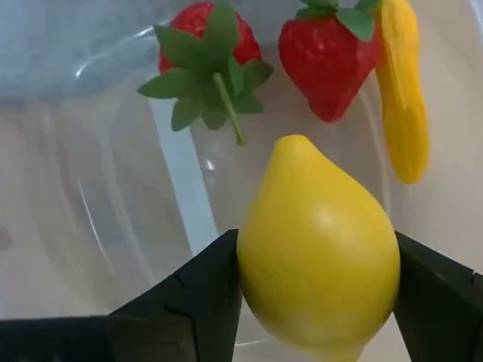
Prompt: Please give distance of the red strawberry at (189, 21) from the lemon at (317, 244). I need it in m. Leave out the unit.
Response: 0.073

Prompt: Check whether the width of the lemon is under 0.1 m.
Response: Yep

